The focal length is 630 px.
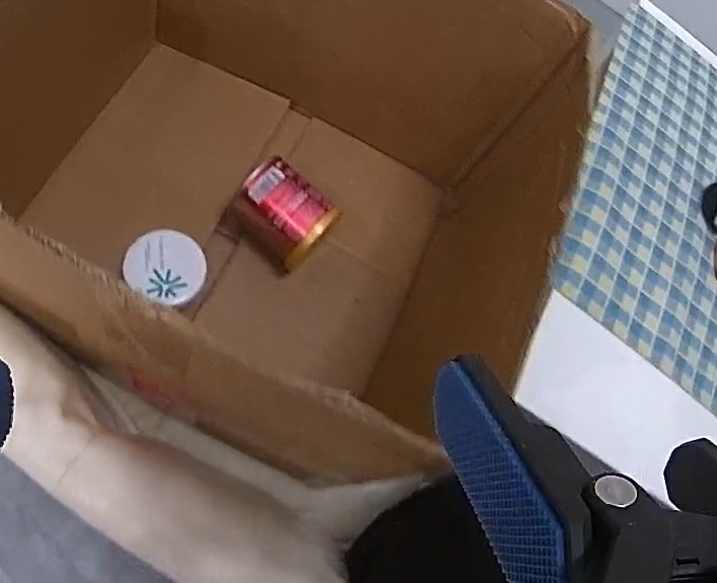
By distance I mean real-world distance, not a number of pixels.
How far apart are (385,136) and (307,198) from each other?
0.11 metres

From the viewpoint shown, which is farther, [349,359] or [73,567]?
[73,567]

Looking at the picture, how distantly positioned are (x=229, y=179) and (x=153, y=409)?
17.9cm

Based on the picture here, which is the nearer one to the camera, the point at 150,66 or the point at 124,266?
the point at 124,266

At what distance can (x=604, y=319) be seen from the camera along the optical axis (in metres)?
0.47

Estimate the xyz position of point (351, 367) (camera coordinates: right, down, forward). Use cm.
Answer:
(-0.4, 5.4, 44.3)

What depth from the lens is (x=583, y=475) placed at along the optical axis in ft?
0.28

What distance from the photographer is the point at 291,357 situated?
43.0cm

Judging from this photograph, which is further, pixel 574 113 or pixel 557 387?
pixel 557 387

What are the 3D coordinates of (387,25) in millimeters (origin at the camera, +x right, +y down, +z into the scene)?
(25, -174, 390)

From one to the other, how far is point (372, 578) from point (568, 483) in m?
0.29

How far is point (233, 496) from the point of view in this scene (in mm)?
327

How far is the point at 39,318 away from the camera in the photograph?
310 millimetres

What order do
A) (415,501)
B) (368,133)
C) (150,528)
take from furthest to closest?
(368,133) → (415,501) → (150,528)

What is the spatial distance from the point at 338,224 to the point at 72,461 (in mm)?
273

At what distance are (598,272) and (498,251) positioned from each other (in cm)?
18.6

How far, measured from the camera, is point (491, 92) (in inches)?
16.08

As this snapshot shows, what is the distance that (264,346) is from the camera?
425 millimetres

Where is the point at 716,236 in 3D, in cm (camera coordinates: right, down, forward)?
(35.9, -3.8, 54.7)

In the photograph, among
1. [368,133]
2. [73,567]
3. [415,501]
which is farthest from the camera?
[73,567]

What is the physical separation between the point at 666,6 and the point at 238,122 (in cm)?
126.6

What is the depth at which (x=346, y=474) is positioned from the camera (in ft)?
1.04

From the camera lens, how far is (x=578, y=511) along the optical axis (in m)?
0.08
